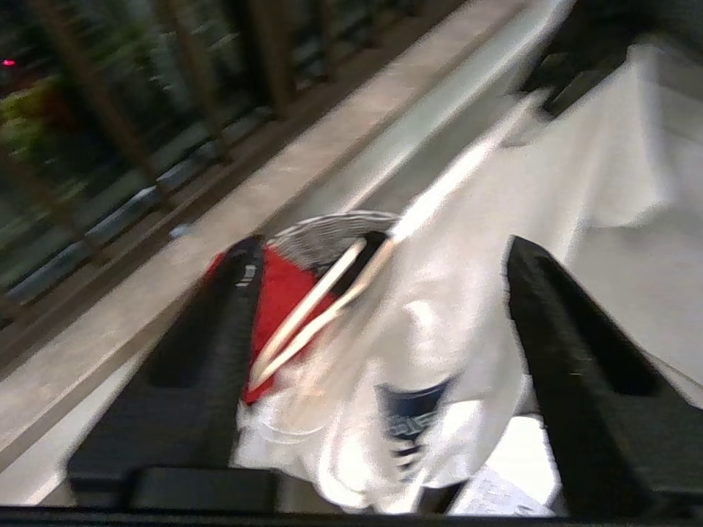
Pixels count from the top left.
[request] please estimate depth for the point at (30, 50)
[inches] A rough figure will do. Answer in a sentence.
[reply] The camera is separated from the point at (30, 50) by 20 in.
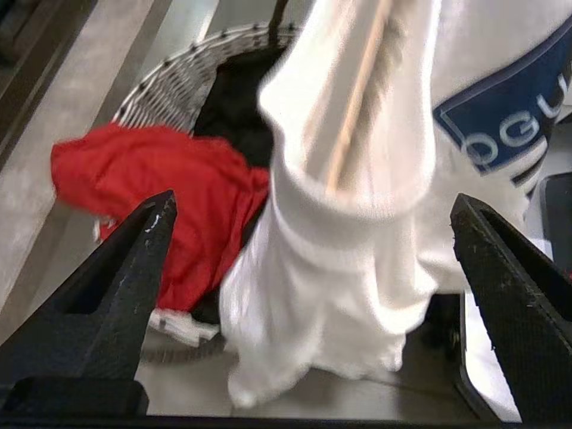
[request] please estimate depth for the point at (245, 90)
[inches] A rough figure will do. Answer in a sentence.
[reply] The camera is separated from the point at (245, 90) by 18 in.
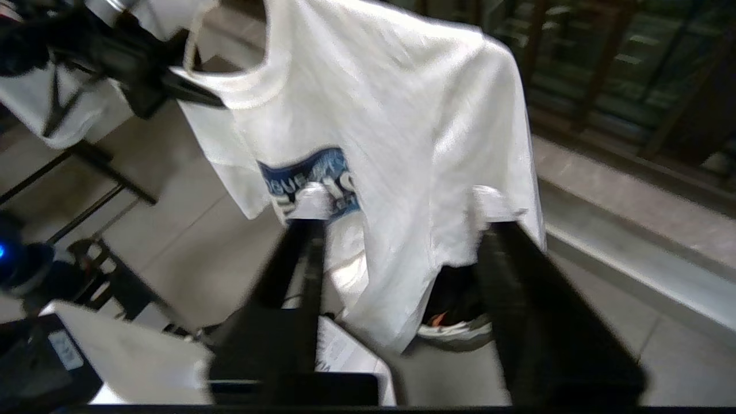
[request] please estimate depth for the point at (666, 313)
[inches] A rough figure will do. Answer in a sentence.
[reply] The camera is separated from the point at (666, 313) by 32 in.
